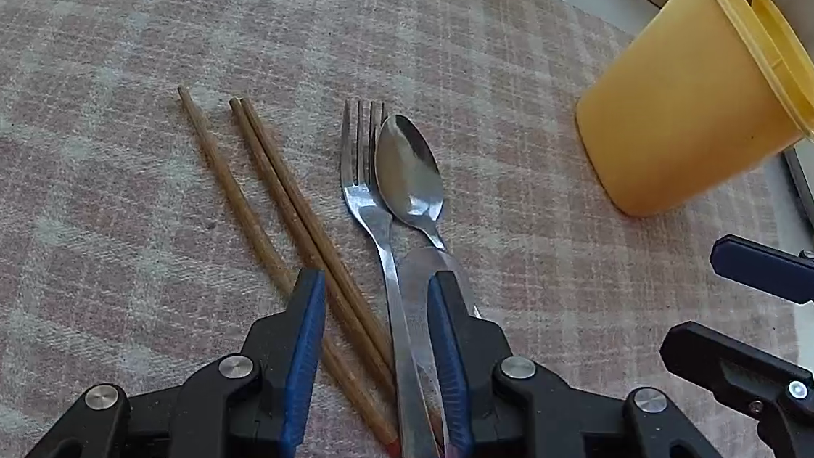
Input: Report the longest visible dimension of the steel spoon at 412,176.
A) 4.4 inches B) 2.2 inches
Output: B) 2.2 inches
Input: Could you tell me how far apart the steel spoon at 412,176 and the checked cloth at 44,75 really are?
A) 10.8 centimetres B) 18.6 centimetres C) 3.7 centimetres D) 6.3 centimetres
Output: B) 18.6 centimetres
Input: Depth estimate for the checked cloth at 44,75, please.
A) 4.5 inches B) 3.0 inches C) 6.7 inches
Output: C) 6.7 inches
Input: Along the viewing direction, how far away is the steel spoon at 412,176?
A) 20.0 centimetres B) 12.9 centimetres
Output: A) 20.0 centimetres
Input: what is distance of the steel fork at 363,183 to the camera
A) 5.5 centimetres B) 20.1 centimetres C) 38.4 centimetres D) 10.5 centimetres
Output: B) 20.1 centimetres
